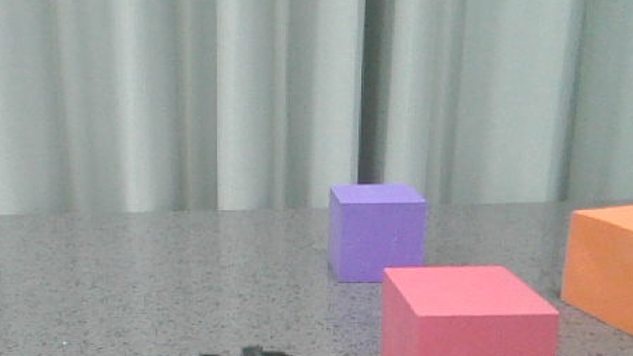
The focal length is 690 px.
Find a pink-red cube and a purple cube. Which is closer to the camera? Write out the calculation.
Pink-red cube: pixel (468, 330), depth ~ 28.7 cm
Purple cube: pixel (378, 220), depth ~ 48.5 cm
Depths: 28.7 < 48.5
Answer: pink-red cube
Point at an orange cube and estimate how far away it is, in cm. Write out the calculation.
Location: (623, 272)
Edges: (623, 206), (623, 330)
Size in pixels = 330 - 206 = 124 px
True size ~ 7.9 cm
Depth = focal length * true size / size in pixels = 690 * 7.9 / 124 = 44.0 cm
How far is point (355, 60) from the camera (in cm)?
68.2
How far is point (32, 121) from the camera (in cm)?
68.8
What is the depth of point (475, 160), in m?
0.753
